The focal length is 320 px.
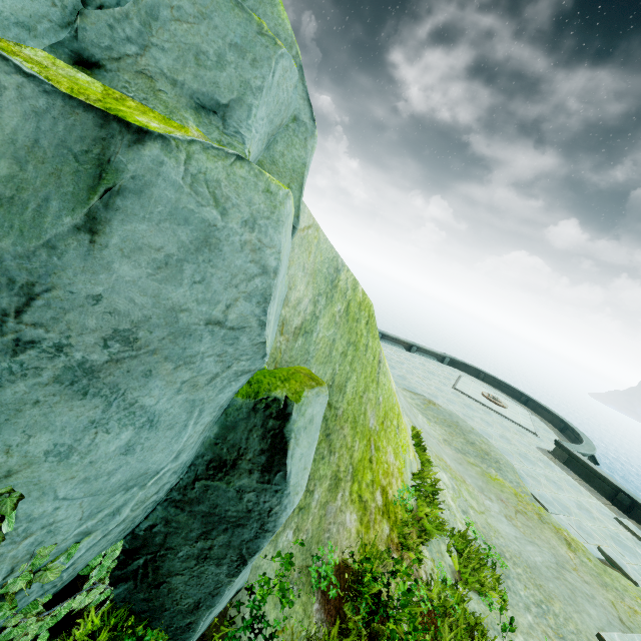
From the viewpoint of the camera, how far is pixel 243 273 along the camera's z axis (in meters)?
2.17

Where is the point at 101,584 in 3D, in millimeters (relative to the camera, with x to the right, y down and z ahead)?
(-1963, 2367, 2875)

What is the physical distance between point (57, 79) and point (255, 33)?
1503 millimetres

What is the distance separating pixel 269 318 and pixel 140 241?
109cm

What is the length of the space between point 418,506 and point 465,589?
1448 mm

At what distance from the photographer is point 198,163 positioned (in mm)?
1807

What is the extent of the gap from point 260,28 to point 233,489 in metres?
3.80

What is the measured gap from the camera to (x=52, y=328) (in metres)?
1.70

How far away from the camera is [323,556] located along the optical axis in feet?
14.6

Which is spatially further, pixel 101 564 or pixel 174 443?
pixel 101 564

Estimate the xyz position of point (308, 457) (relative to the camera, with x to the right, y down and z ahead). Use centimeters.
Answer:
(-12, 142, 332)

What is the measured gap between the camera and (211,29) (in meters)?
2.23

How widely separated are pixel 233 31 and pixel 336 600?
624 centimetres

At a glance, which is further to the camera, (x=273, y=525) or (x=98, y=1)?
(x=273, y=525)

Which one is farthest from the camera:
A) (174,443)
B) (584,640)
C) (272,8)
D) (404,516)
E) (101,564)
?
(584,640)

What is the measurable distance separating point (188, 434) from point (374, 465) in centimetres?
384

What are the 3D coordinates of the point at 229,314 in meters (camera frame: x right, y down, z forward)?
(-0.63, -0.04, 2.24)

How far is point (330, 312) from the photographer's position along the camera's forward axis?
514cm

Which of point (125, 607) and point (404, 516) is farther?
point (404, 516)

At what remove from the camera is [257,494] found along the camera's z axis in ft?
9.78

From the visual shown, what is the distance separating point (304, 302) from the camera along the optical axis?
486 centimetres

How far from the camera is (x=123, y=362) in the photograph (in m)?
1.97

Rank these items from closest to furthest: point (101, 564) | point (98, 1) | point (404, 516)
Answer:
point (98, 1), point (101, 564), point (404, 516)
